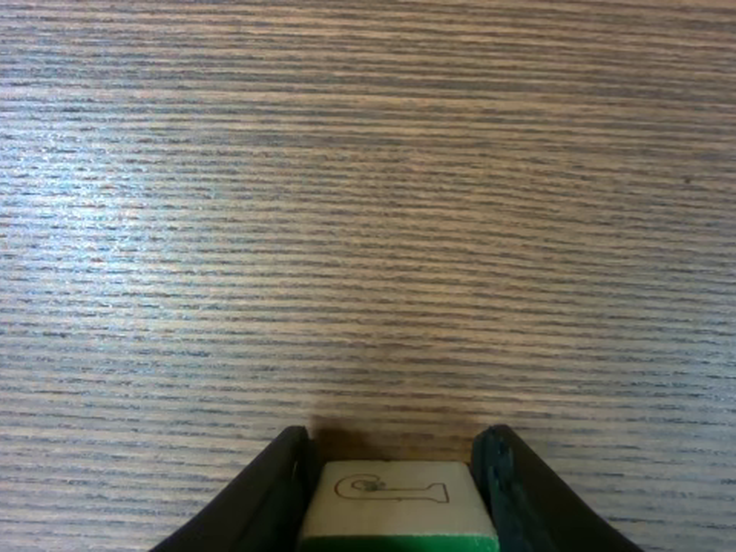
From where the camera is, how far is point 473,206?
0.341ft

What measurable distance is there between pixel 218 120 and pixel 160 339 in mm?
48

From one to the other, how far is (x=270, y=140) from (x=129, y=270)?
0.132 feet

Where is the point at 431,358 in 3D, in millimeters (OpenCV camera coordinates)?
(13, 17, 103)

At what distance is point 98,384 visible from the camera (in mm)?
107

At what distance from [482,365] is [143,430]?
0.236 feet

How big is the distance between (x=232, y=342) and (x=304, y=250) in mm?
24

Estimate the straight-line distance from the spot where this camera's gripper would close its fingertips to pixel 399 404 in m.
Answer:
0.01

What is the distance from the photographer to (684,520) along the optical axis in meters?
0.10

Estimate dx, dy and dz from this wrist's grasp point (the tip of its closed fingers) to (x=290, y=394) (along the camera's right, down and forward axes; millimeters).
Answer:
(-22, -9, 10)

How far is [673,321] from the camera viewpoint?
10.1 cm

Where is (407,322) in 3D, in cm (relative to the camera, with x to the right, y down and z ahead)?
(0.8, 1.0, 10.4)

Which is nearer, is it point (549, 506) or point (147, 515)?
point (549, 506)

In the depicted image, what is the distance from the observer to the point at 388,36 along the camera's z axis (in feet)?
0.35

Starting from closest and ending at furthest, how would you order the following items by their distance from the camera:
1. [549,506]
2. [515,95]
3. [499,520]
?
[549,506], [499,520], [515,95]

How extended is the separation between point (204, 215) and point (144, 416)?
4.4 centimetres

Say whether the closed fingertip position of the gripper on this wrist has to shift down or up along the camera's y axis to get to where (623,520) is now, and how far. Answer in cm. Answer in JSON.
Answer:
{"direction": "down", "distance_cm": 1.8}

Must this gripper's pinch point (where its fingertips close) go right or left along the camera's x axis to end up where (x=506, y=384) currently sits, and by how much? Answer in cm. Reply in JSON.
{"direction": "right", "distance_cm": 2.3}

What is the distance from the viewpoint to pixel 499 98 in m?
0.10

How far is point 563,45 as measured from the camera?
4.08 inches

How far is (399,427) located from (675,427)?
58 millimetres

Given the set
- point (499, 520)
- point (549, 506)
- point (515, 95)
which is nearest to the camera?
point (549, 506)

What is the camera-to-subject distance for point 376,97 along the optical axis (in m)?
0.11

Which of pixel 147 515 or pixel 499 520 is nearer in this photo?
pixel 499 520

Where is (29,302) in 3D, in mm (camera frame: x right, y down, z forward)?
(-71, 6, 108)

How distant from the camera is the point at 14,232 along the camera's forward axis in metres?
0.11
